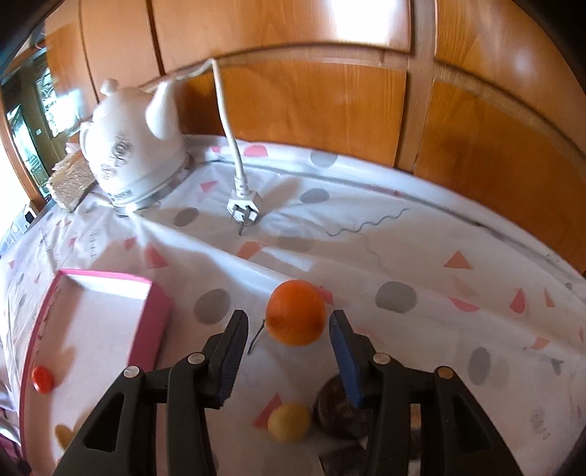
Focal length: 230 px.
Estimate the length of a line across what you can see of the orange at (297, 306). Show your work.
Physical size ≈ 4.1 cm
Edge pixels: (289, 346), (304, 280)
Apparent size = √((304 − 289)² + (346 − 280)²) = 68 px
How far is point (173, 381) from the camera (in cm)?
6.0
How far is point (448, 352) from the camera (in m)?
0.123
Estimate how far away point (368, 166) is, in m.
0.220
